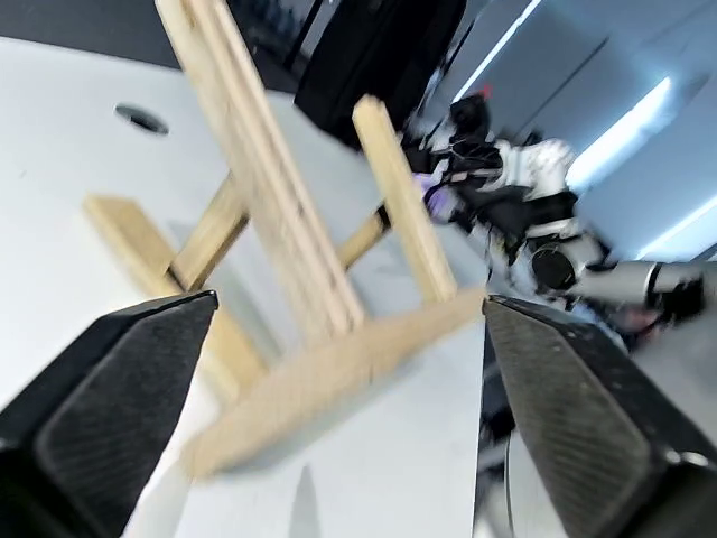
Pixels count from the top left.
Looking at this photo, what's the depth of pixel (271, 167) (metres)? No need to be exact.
0.16 m.
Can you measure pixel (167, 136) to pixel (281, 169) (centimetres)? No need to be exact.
Roughly 36 cm.
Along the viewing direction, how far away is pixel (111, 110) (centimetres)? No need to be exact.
Depth: 40 cm.
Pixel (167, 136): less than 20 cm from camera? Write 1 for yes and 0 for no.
0
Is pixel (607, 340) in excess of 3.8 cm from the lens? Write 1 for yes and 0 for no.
1
